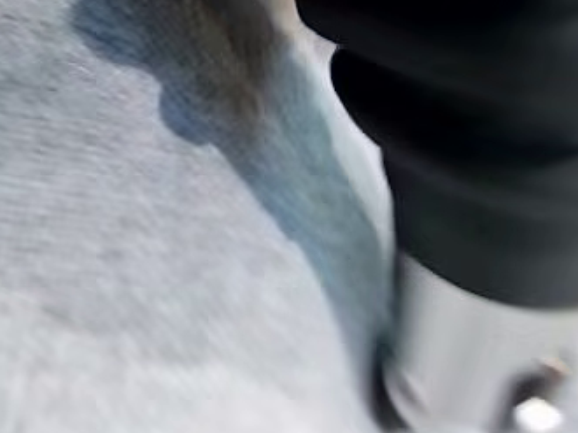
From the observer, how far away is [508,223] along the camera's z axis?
70 millimetres

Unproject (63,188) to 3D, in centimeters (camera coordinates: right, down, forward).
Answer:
(-3.3, -0.4, 7.7)

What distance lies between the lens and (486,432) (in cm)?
10.2

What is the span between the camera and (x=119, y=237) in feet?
0.263

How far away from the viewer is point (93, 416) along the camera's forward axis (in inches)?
2.78

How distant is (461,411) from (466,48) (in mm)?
66

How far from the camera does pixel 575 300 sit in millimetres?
77

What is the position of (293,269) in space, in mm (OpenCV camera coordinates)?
(1, 9, 100)

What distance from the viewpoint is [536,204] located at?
6.5 centimetres

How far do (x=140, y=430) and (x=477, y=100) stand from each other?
0.059 m

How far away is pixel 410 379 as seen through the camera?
9.9 cm

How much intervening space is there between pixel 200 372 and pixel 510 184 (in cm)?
5.0

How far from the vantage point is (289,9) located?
117 mm

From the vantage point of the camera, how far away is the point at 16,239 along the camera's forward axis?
0.071 metres

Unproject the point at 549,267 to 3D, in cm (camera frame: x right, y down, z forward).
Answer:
(3.2, 0.6, 7.3)

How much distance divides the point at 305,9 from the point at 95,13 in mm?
37
